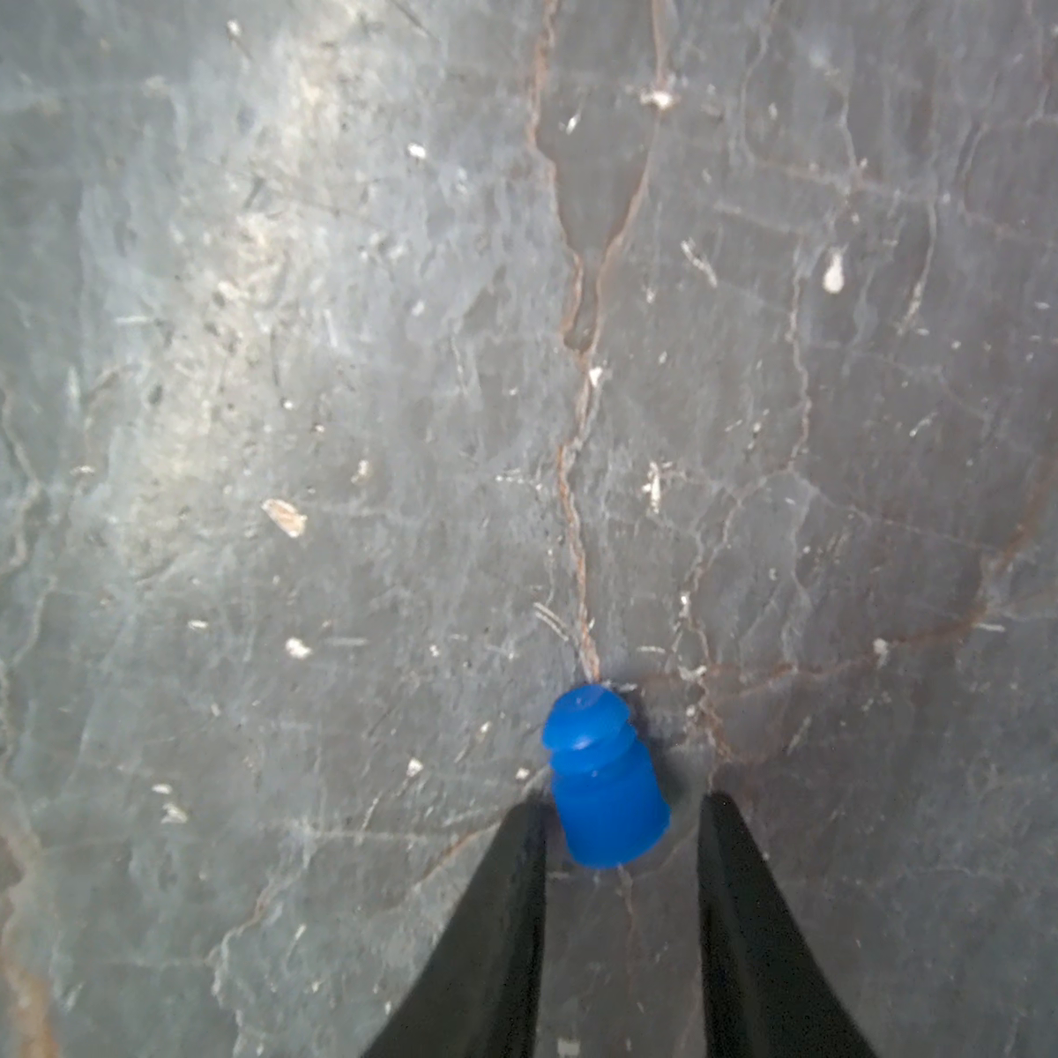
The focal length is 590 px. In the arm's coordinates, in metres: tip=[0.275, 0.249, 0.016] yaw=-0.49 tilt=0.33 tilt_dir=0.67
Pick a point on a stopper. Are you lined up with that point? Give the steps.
Stopper: at (600, 778)
Spot straight below the gripper: (616, 850)
Gap right in the image ≈ -0.003 m
Gap up in the image ≈ 0.014 m
Image right, in the arm's axes = (cos(yaw), sin(yaw)) = (cos(-0.49), sin(-0.49)) = (0.882, -0.471)
Image up, in the arm's axes = (-sin(yaw), cos(yaw)) = (0.471, 0.882)
Move = gap right × image right + gap up × image up = -0.003 × (0.882, -0.471) + 0.014 × (0.471, 0.882) = (0.004, 0.014) m
Target = tip + move = (0.275, 0.249) + (0.004, 0.014) = (0.279, 0.263) m
Length of the move = √(0.004² + 0.014²) = 0.015 m
Lined up (within 0.02 m)? 0.015 < 0.02, so yes
